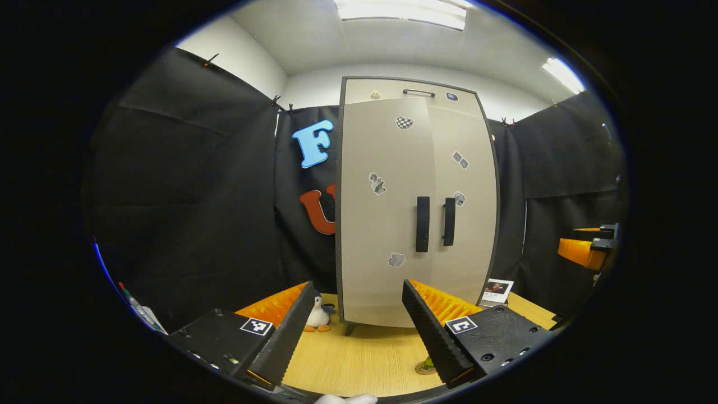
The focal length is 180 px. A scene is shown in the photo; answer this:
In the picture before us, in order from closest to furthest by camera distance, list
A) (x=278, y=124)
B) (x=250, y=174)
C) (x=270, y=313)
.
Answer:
(x=270, y=313), (x=250, y=174), (x=278, y=124)

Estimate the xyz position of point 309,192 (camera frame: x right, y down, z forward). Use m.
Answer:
(-0.323, -0.091, 1.065)

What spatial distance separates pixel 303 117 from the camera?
1.040 meters

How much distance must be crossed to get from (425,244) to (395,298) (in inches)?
8.08

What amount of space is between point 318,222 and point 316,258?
0.267 metres

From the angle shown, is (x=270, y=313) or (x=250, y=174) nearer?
(x=270, y=313)

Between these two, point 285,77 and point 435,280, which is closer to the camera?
point 435,280

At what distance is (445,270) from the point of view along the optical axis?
456 mm

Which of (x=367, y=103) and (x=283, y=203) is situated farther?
(x=283, y=203)

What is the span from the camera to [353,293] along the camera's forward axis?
469 millimetres

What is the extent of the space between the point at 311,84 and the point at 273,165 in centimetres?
113.7

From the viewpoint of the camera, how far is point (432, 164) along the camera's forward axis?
1.437 ft

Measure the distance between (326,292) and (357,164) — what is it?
1048mm

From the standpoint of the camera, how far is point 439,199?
45.0 centimetres

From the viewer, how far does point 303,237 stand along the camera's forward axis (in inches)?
42.40

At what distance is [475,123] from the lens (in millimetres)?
446

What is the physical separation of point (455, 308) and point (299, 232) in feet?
3.584

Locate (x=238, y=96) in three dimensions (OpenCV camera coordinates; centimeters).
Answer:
(-63.9, -63.3, 59.0)

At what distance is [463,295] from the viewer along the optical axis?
0.458 m

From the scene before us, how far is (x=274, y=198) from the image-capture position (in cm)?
104.8

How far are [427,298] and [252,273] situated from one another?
3.281ft

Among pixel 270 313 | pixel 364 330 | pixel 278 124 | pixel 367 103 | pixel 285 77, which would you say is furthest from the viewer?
pixel 285 77

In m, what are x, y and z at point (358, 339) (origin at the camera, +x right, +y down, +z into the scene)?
(-0.017, 0.566, 0.496)
